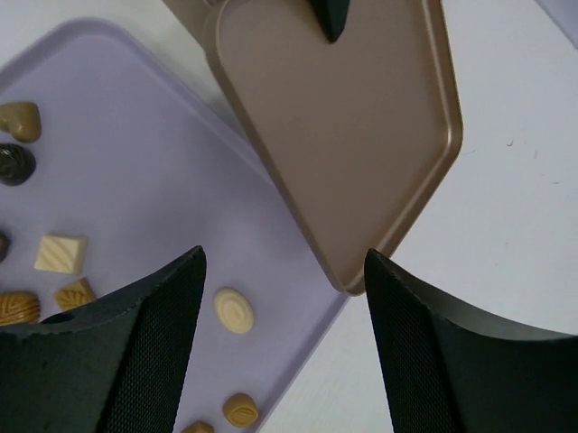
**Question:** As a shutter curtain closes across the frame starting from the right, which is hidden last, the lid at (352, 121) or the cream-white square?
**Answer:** The cream-white square.

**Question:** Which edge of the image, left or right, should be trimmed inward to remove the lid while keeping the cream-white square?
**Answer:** Right.

